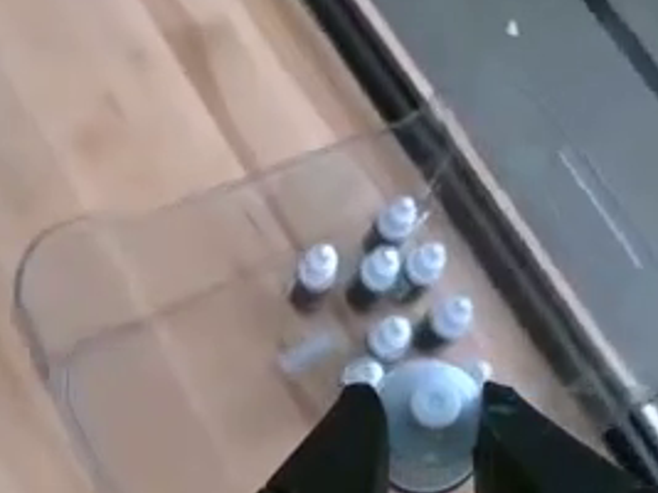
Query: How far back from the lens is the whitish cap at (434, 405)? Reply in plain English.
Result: Estimated at 9.9 cm.
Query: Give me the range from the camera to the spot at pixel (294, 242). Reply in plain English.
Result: Its depth is about 42.9 cm.
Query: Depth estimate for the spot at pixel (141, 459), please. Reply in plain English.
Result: Roughly 36.0 cm from the viewpoint.
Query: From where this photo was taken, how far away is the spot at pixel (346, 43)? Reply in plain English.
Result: About 49.0 cm from the camera.
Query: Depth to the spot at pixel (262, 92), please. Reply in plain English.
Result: 46.6 cm from the camera.
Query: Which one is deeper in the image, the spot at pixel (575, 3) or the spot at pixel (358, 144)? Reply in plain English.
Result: The spot at pixel (575, 3) sits farther back.
